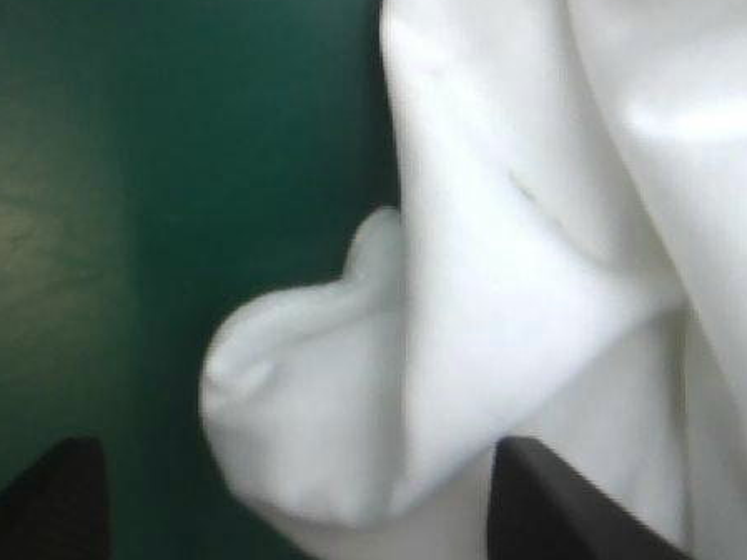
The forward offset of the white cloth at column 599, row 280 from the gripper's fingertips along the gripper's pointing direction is 12 mm.
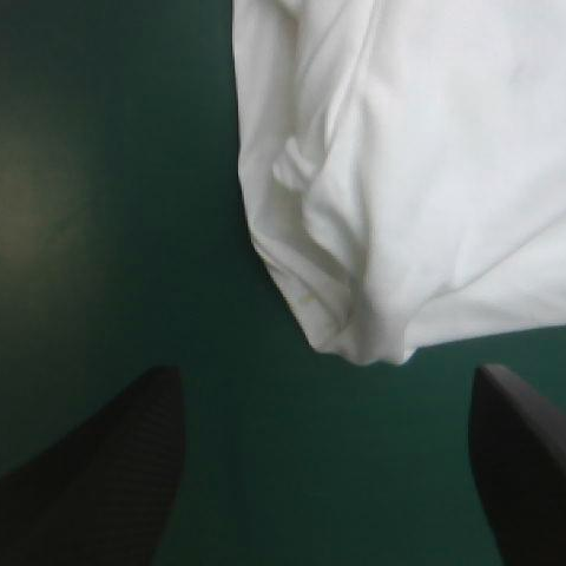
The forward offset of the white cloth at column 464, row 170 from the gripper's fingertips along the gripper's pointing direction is 78 mm.
